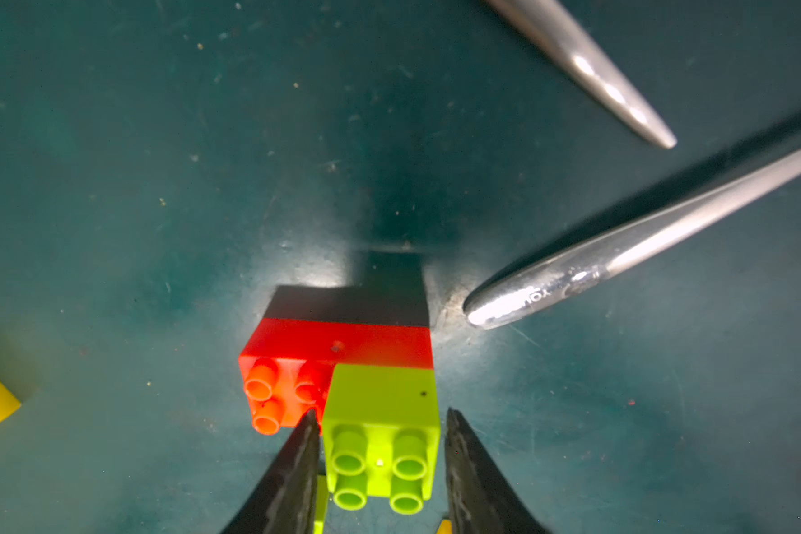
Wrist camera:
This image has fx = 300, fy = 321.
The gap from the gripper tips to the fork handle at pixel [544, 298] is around 2.6 inches.
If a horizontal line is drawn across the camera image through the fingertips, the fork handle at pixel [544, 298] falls above it.
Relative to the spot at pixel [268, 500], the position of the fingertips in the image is higher.
